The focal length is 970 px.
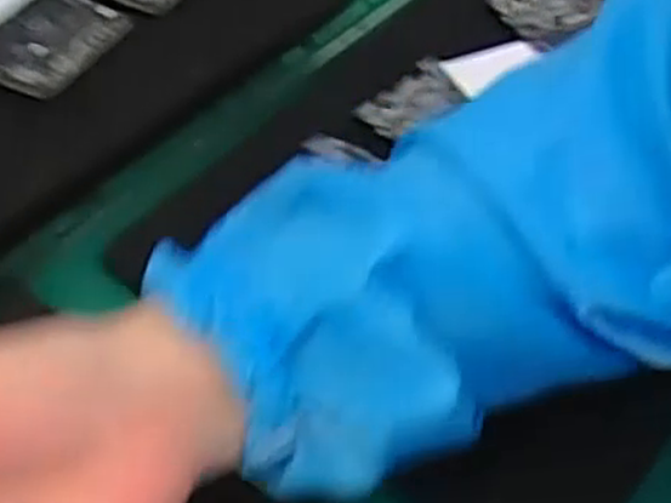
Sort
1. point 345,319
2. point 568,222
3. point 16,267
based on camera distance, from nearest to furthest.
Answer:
point 345,319 < point 568,222 < point 16,267

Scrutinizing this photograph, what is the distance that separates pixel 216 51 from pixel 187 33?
0.019 m

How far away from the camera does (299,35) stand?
0.547 meters

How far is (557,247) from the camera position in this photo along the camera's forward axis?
308 millimetres

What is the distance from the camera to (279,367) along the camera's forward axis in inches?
10.88

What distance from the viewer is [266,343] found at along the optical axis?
274 mm

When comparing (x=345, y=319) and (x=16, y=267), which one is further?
(x=16, y=267)

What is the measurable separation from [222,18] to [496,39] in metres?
0.160

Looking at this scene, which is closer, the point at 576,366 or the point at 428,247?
the point at 428,247

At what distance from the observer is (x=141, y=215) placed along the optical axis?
475mm

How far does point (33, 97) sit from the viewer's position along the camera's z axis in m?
0.443

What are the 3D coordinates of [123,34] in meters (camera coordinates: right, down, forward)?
(-0.106, -0.109, 0.478)

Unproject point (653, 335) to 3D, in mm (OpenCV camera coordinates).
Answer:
(107, 28, 331)

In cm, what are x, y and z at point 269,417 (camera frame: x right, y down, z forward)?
(-1.9, 4.7, 28.0)

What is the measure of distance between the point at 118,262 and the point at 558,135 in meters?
0.236

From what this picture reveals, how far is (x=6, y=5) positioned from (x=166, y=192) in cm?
12.5

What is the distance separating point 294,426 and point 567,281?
9.9 centimetres

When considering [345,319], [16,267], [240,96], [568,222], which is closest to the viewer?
[345,319]

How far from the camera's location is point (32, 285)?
0.446m

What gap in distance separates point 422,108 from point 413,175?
206 millimetres

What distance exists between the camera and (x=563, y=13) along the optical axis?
0.565 m

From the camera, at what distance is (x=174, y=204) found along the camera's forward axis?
48.3 centimetres

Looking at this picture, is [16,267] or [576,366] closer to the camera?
[576,366]
